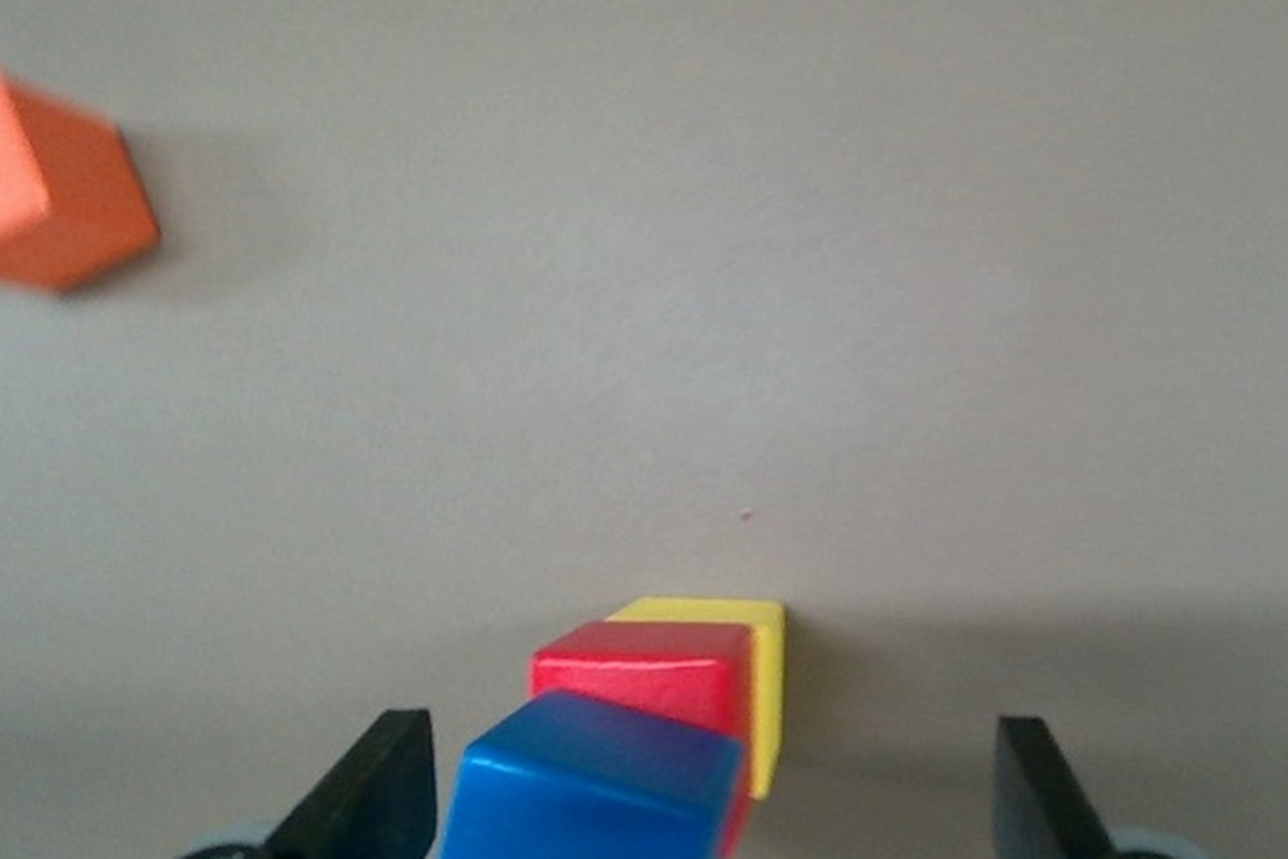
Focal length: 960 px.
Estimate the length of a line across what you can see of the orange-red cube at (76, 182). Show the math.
Actual size ≈ 6.5 cm
Edge pixels: (76, 107), (76, 287)
Apparent size = 287 - 107 = 180 px
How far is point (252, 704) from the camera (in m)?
0.34
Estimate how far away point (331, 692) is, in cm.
33.7
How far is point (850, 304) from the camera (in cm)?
32.8
